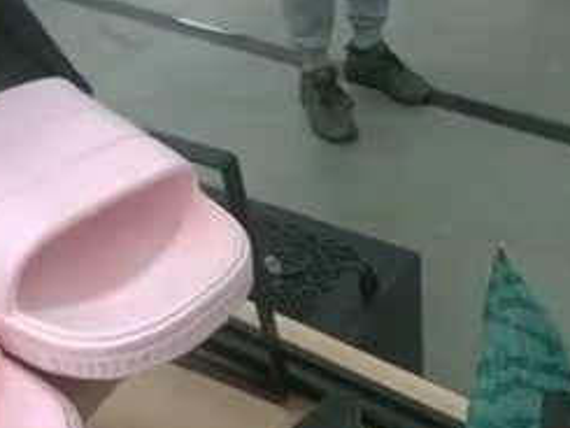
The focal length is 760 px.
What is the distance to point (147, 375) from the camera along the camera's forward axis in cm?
47.7

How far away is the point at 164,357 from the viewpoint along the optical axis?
0.867 feet

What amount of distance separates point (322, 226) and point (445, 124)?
3.742 feet

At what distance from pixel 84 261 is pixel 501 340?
149 millimetres

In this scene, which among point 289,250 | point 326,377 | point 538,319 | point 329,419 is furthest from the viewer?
point 289,250

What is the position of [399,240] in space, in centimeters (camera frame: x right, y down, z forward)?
(25.7, 6.1, 168.0)

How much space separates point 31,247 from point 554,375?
0.577ft

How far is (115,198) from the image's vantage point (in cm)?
28.6

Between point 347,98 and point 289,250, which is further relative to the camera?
point 347,98

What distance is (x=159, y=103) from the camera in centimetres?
223.3

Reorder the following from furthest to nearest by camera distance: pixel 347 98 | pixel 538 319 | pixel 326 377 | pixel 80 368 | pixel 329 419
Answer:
1. pixel 347 98
2. pixel 326 377
3. pixel 80 368
4. pixel 538 319
5. pixel 329 419

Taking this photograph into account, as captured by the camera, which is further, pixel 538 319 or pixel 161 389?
pixel 161 389

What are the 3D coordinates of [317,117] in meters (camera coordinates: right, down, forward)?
(0.090, -0.246, 1.992)

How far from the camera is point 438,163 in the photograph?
186.8 centimetres

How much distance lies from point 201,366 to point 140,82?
1.946m

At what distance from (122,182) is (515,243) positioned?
1449 millimetres

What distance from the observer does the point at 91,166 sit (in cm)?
29.2

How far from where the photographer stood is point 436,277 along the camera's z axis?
5.183ft

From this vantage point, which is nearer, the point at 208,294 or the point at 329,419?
the point at 329,419

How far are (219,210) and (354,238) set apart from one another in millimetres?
617

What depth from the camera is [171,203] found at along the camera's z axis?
30.1 centimetres

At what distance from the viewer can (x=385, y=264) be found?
2.857ft

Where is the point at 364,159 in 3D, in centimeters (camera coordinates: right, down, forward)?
(20.3, -13.5, 191.9)
